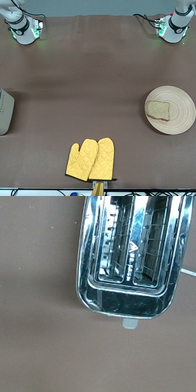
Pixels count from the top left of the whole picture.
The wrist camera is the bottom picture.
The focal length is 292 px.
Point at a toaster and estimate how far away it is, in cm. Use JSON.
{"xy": [137, 263], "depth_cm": 43.2}
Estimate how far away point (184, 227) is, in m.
0.419
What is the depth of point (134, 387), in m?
0.665
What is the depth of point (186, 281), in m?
0.616
